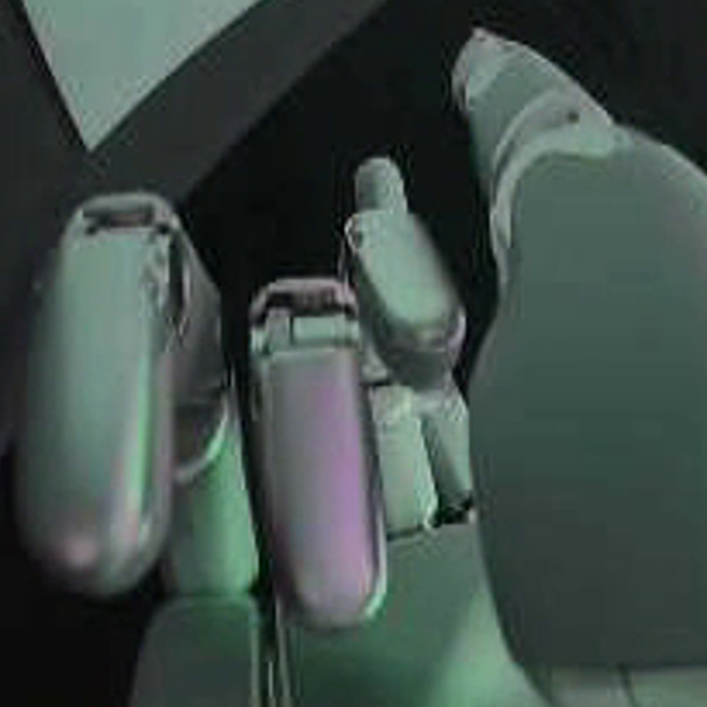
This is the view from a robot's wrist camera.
<question>Say the depth of the surface at (98,139). Roughly is fine. Reply in plain English.</question>
<answer>Seen from the camera, the surface at (98,139) lies at a depth of 0.19 m.</answer>
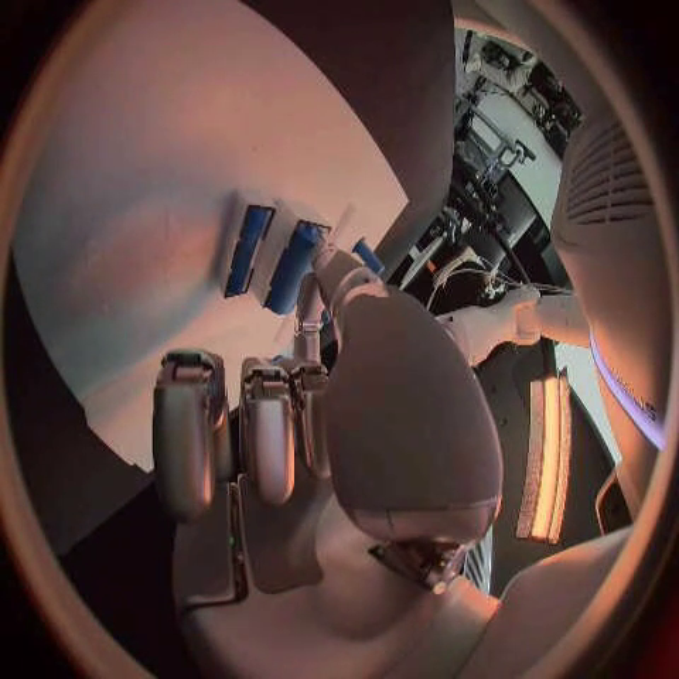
<question>Say the depth of the surface at (258,245). Roughly is fine. Reply in plain English.</question>
<answer>Seen from the camera, the surface at (258,245) lies at a depth of 0.10 m.</answer>
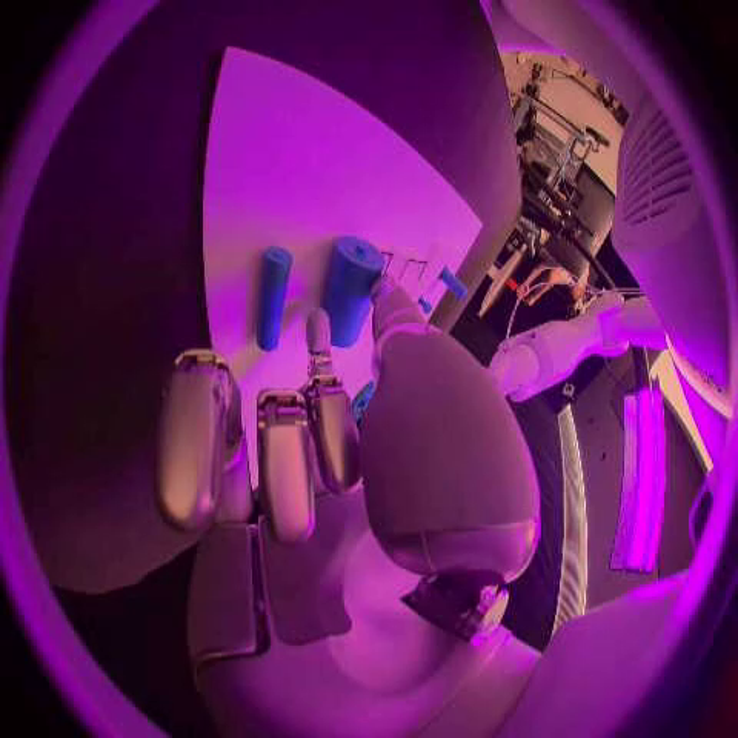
<question>Say the depth of the surface at (339,208). Roughly is fine. Reply in plain English.</question>
<answer>Seen from the camera, the surface at (339,208) lies at a depth of 0.11 m.</answer>
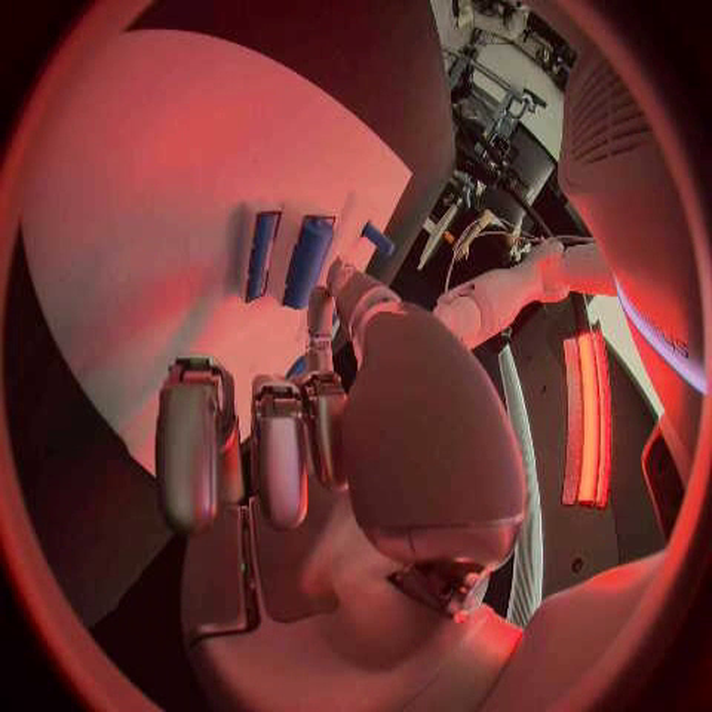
<question>Say the depth of the surface at (220,350). Roughly is fine. Reply in plain English.</question>
<answer>Seen from the camera, the surface at (220,350) lies at a depth of 0.14 m.</answer>
